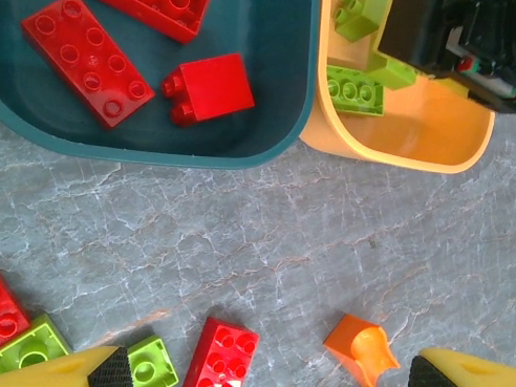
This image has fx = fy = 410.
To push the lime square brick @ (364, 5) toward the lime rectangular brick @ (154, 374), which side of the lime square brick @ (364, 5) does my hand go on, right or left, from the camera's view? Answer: right
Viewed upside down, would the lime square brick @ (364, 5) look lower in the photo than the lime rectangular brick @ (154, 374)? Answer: yes
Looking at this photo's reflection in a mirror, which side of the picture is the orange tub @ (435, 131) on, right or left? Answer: left
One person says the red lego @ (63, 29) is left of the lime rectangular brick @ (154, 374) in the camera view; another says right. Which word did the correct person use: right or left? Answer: left
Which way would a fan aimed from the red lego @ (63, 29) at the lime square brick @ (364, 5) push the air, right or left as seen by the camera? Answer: right
